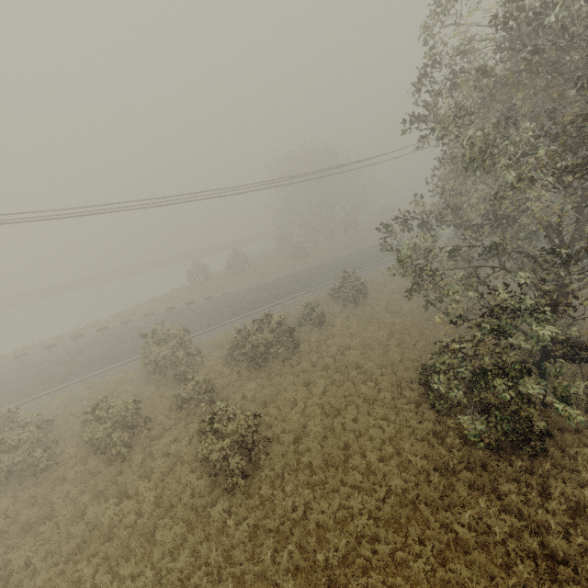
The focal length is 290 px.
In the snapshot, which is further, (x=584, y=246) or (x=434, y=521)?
(x=434, y=521)

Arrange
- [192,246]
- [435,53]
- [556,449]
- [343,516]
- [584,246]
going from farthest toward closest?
[192,246]
[556,449]
[343,516]
[435,53]
[584,246]

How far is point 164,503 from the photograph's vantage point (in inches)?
433

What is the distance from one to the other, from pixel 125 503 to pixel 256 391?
7258mm

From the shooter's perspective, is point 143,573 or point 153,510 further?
point 153,510

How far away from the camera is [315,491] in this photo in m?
10.9

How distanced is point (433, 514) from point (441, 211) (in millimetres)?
11157

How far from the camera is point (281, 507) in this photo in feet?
34.1

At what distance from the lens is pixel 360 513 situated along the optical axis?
32.7 feet

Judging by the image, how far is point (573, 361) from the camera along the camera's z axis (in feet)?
27.6

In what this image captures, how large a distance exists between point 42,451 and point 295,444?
1135 cm

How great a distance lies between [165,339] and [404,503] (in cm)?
1525

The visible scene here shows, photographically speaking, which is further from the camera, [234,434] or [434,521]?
[234,434]

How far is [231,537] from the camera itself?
973 centimetres

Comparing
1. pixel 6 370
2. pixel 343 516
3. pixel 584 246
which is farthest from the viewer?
pixel 6 370

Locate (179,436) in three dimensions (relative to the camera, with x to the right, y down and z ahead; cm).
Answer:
(-557, 695, 1431)

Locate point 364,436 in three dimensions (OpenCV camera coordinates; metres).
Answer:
(2.96, 6.02, 12.39)
